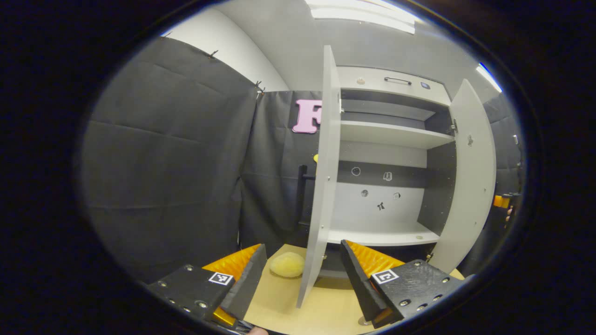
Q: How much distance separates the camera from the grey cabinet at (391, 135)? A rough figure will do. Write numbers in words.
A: Four hundred ninety-nine millimetres.
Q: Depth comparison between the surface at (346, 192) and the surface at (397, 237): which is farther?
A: The surface at (346, 192).
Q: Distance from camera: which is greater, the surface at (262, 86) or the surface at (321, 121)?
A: The surface at (262, 86).
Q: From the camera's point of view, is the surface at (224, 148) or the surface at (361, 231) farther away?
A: The surface at (224, 148).
